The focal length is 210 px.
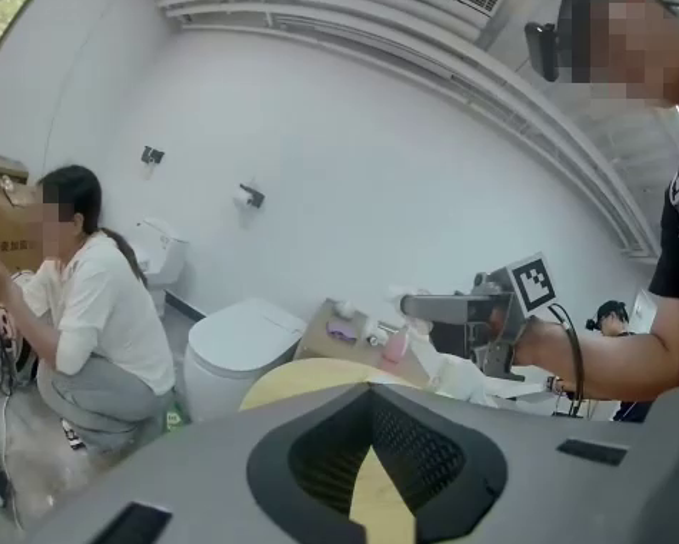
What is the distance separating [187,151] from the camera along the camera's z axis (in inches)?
56.94

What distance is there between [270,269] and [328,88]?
1.41m

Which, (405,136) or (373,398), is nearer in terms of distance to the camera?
(373,398)

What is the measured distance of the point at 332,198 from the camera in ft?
4.64

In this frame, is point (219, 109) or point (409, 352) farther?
point (219, 109)

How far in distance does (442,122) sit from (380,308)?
1.48m

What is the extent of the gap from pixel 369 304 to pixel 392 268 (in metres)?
0.29

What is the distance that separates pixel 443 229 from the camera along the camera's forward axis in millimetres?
1387

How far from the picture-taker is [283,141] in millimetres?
1401

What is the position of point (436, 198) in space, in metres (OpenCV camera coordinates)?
(0.672, -0.525, 1.373)

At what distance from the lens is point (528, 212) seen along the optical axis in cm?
132.9

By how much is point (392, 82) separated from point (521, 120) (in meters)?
1.09

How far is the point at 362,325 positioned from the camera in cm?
119.7

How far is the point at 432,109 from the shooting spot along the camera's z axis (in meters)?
1.32

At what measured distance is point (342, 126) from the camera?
137.0 centimetres

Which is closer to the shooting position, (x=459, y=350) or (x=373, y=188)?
(x=459, y=350)

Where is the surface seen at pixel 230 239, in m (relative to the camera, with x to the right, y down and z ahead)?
(-0.773, -0.227, 1.476)

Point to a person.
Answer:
(93, 314)
